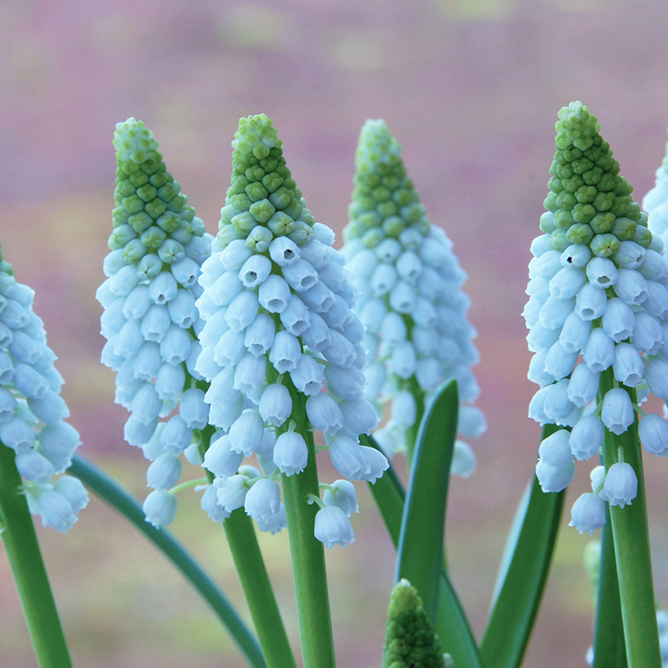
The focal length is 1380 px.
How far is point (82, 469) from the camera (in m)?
0.204
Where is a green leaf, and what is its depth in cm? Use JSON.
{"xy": [428, 499], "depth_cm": 18.8}
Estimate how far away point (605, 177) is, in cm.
16.7
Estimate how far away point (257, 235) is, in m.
0.166
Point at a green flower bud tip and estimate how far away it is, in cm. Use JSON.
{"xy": [589, 189], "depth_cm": 16.7}
